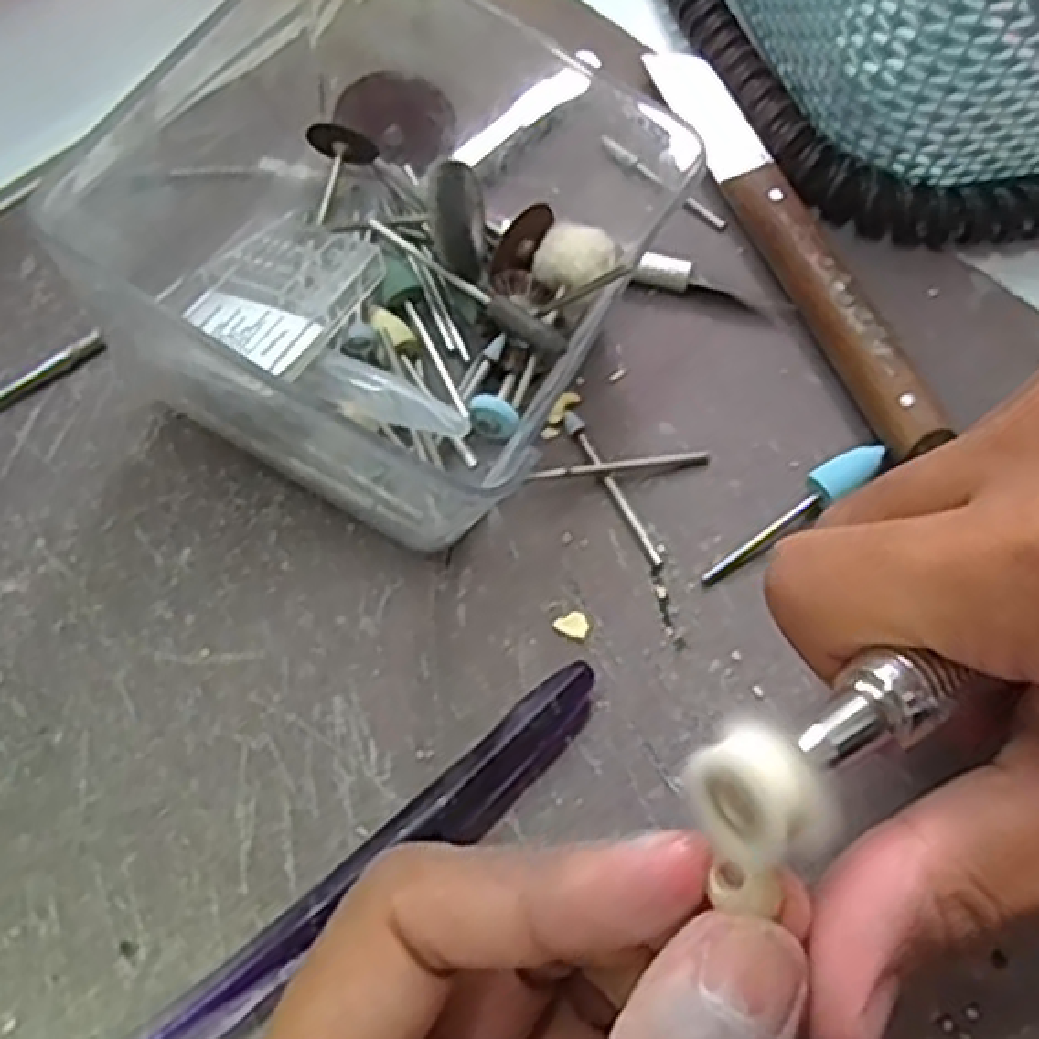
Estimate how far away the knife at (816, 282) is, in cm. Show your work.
Opposite edges: (664, 53), (925, 453)
Real size parallel to the image plane ≈ 12.0 cm
Size in pixels = √((925 − 664)² + (453 − 53)²) = 478 px
Focal length ≈ 1050 px
Distance from the camera = focal length × real size ÷ size in pixels = 1050 × 12.0 ÷ 478 = 26.4 cm
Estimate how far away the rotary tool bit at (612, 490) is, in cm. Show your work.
Opposite edges: (565, 413), (662, 567)
Real size parallel to the image plane ≈ 4.1 cm
Size in pixels = √((662 − 565)² + (567 − 413)²) = 182 px
Distance from the camera = focal length × real size ÷ size in pixels = 1050 × 4.1 ÷ 182 = 23.7 cm
